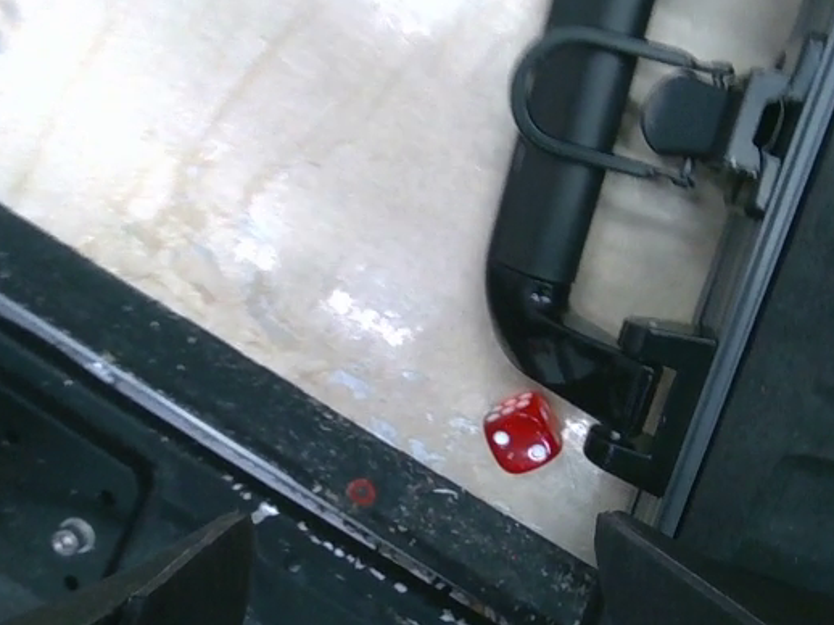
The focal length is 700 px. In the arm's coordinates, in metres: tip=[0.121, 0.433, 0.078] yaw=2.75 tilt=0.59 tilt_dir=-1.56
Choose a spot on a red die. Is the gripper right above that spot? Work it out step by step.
Red die: at (522, 432)
Going straight down, the gripper lands at: (483, 428)
Offset right in the image ≈ 0.014 m
Offset up in the image ≈ 0.003 m
Image right, in the arm's axes = (cos(yaw), sin(yaw)) = (cos(2.75), sin(2.75)) = (-0.924, 0.382)
Image up, in the arm's axes = (-sin(yaw), cos(yaw)) = (-0.382, -0.924)
Move = offset right · image right + offset up · image up = 0.014 · (-0.924, 0.382) + 0.003 · (-0.382, -0.924) = (-0.014, 0.003) m
Goal = tip + move = (0.121, 0.433) + (-0.014, 0.003) = (0.107, 0.436) m
Distance to move = √((-0.014)² + 0.003²) = 0.014 m
Lined up (within 0.02 m)? 0.014 < 0.02, so yes
